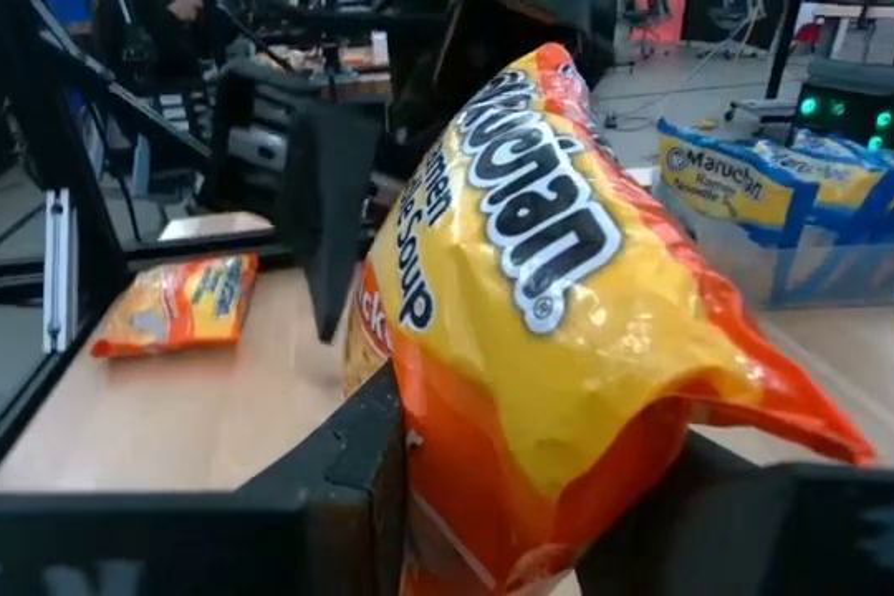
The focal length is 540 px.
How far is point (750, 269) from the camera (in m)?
0.413
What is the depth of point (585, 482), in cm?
6.4
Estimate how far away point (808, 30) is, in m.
3.561
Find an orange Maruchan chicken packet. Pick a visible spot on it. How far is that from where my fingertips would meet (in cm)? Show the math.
Where the fingertips would meet: at (467, 390), depth ≈ 10.9 cm
Orange Maruchan chicken packet: at (179, 308), depth ≈ 44.4 cm
Ahead = object depth − fingertip depth = 44.4 − 10.9 = 33.5 cm
Right of the fingertips ≈ -20.5 cm
Down from the fingertips ≈ -1.0 cm
Total distance = √(ahead² + right² + down²) = √(33.5² + (-20.5)² + (-1.0)²) = 39.3 cm
